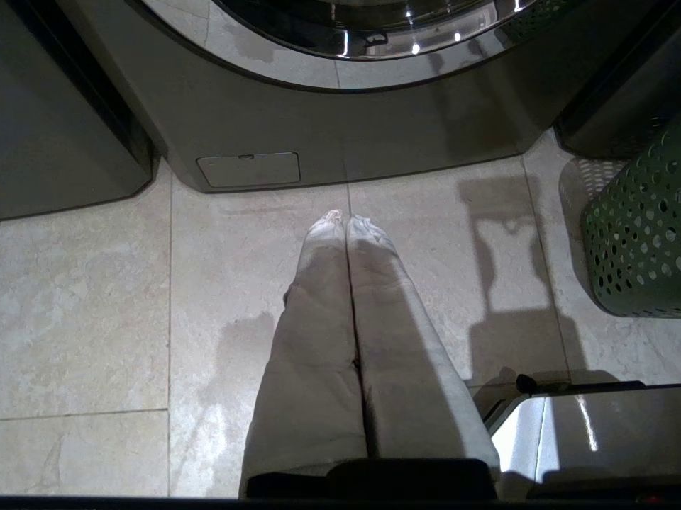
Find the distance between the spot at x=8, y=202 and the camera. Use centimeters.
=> 77.2 centimeters
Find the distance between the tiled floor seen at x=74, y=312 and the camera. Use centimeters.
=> 81.3 centimeters
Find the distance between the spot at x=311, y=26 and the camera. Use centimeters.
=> 50.2 centimeters
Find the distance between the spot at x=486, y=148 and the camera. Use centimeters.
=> 84.9 centimeters
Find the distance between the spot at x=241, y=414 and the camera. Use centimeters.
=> 77.7 centimeters
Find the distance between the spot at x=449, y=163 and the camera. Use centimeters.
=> 87.4 centimeters
